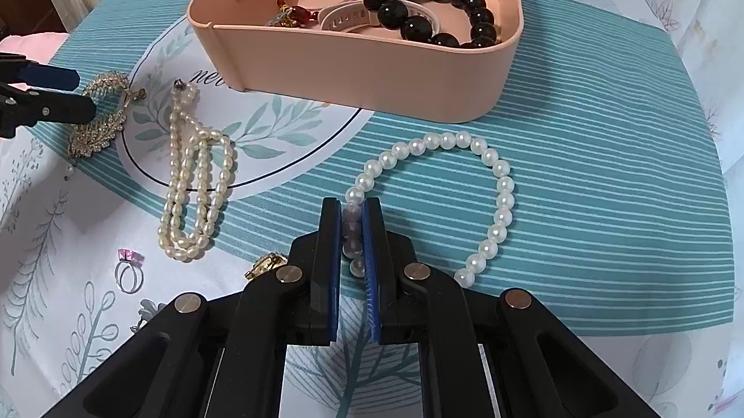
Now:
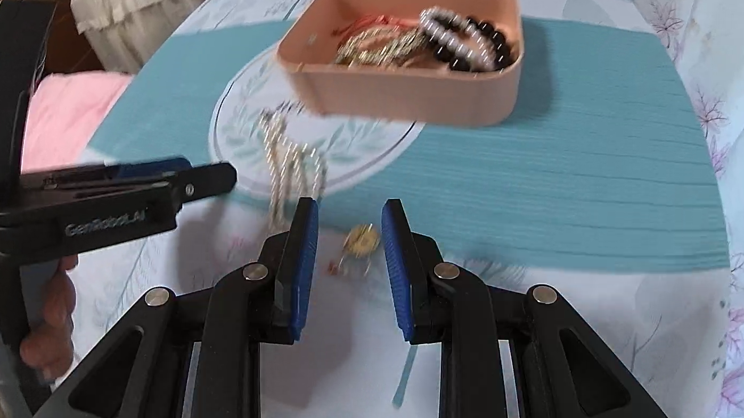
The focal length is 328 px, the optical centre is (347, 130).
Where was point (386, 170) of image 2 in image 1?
[315, 174]
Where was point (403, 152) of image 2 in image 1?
[341, 149]
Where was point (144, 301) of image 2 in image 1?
on the gripper
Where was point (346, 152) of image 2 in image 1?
[264, 143]
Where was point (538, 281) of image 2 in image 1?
hidden
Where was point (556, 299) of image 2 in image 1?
on the gripper
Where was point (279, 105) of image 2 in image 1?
[195, 75]
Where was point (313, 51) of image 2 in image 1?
[243, 7]
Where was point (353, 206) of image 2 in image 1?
[265, 222]
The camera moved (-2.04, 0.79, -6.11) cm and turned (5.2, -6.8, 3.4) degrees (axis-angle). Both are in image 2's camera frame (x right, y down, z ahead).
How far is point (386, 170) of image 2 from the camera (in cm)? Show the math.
Match in image 1: (315, 174)
Lens distortion: small
With the camera's turn undone = (315, 174) rotated by (-5.2, 6.8, -3.4) degrees = (357, 205)
Parallax in y = 205 - 170 = 35 px
Pixels from centre = 205 - 130 = 75 px
Depth = (focal length · move down - pixels from centre · move ahead) / parallax = (328 · 0.79 - 75 · (-6.11)) / 35 = (259.12 - (-458.25)) / 35 = 717.37 / 35 = 20.5 cm
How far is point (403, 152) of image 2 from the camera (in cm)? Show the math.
Match in image 1: (341, 149)
Lens distortion: small
With the camera's turn undone = (341, 149) rotated by (-5.2, 6.8, -3.4) degrees = (382, 178)
Parallax in y = 178 - 152 = 26 px
Pixels from centre = 178 - 130 = 48 px
Depth = (focal length · move down - pixels from centre · move ahead) / parallax = (328 · 0.79 - 48 · (-6.11)) / 26 = (259.12 - (-293.28)) / 26 = 552.4 / 26 = 21.2 cm
